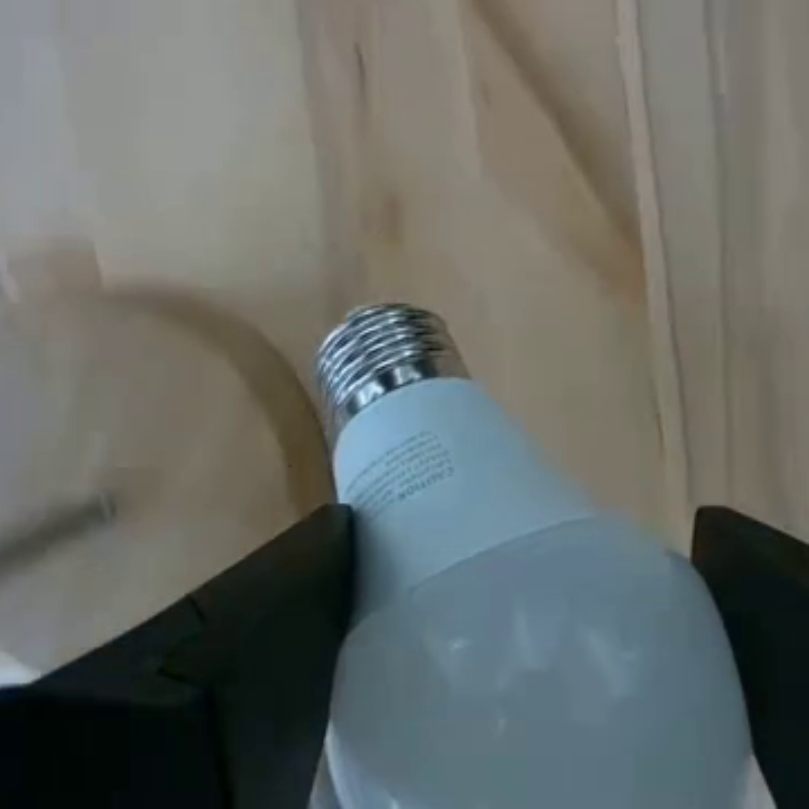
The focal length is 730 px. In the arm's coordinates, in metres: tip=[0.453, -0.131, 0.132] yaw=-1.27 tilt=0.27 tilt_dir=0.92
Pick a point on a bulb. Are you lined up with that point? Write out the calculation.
Bulb: at (535, 682)
Where the gripper would land: (527, 537)
Offset right in the image ≈ 0.003 m
Offset up in the image ≈ -0.009 m
Image right, in the arm's axes = (cos(yaw), sin(yaw)) = (cos(-1.27), sin(-1.27)) = (0.296, -0.955)
Image up, in the arm's axes = (-sin(yaw), cos(yaw)) = (0.955, 0.296)
Move = offset right · image right + offset up · image up = 0.003 · (0.296, -0.955) + (-0.009) · (0.955, 0.296) = (-0.008, -0.006) m
New position = tip + move = (0.453, -0.131) + (-0.008, -0.006) = (0.445, -0.137) m
Length of the move = √((-0.008)² + (-0.006)²) = 0.010 m
Lined up (within 0.02 m)? 0.010 < 0.02, so yes
